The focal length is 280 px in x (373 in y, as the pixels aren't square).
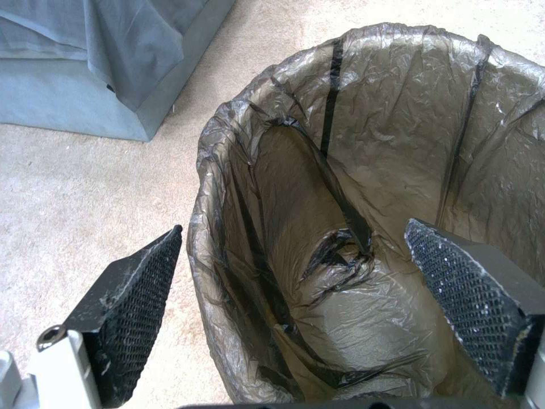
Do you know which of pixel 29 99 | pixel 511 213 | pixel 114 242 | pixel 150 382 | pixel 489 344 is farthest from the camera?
pixel 29 99

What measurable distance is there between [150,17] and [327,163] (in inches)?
16.55

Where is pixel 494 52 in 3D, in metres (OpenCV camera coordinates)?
(0.169, -0.088, 0.208)

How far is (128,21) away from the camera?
0.492 m

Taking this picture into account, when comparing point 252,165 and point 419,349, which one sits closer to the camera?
point 252,165

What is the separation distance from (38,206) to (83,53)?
0.312 m

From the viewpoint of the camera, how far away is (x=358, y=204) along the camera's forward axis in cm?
36.4

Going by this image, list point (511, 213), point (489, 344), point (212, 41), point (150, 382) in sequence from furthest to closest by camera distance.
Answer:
point (212, 41), point (150, 382), point (511, 213), point (489, 344)

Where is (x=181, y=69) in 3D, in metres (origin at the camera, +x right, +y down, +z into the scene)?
(-0.240, -0.275, 0.730)

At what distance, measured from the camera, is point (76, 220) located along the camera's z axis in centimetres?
59.0

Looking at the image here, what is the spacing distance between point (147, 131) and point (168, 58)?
16.5cm

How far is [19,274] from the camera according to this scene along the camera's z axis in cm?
54.5

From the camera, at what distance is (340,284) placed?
42.8 centimetres

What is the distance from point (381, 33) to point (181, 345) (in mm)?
410

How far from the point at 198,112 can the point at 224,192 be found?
1.801 feet

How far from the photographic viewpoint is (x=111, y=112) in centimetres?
63.3

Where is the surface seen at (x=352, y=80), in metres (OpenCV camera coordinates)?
(0.077, -0.090, 0.263)

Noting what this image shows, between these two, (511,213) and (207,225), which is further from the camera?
(511,213)

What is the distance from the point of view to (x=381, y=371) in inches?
13.65

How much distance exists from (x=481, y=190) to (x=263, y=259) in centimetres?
20.9

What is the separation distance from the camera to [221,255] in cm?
18.6

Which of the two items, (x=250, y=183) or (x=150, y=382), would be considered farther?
(x=150, y=382)

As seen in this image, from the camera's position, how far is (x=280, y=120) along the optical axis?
0.257 m
